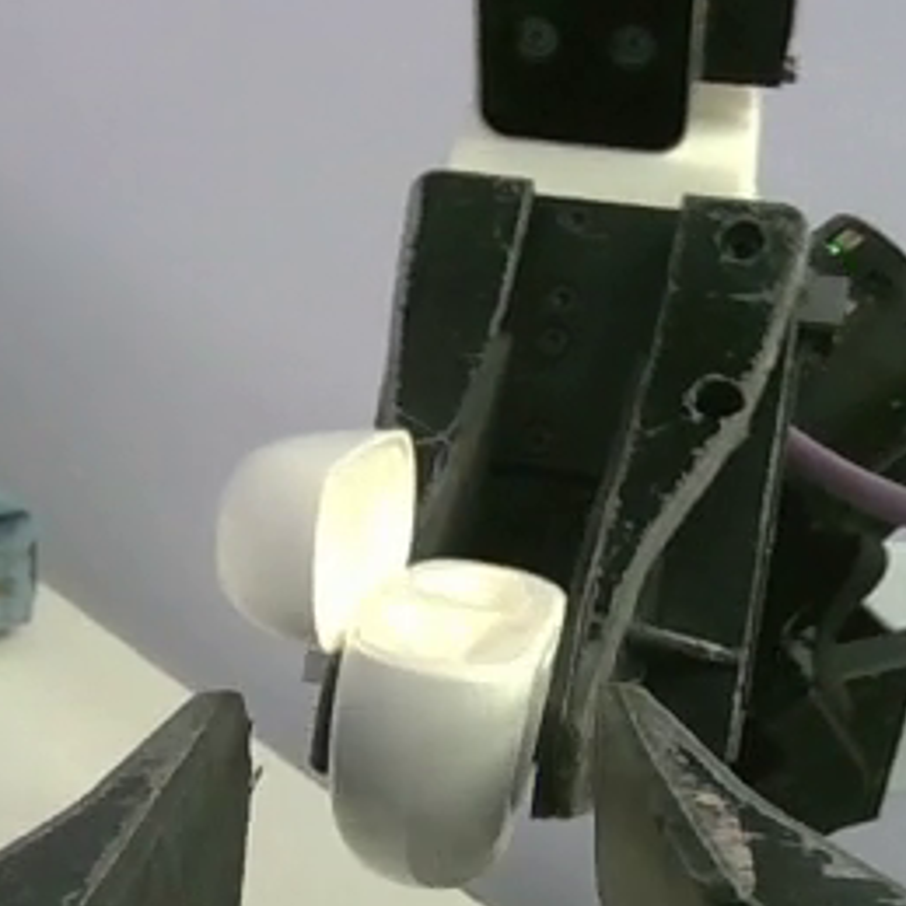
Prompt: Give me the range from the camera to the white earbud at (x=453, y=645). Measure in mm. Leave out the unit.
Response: 138

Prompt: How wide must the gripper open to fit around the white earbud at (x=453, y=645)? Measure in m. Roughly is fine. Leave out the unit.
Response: 0.02

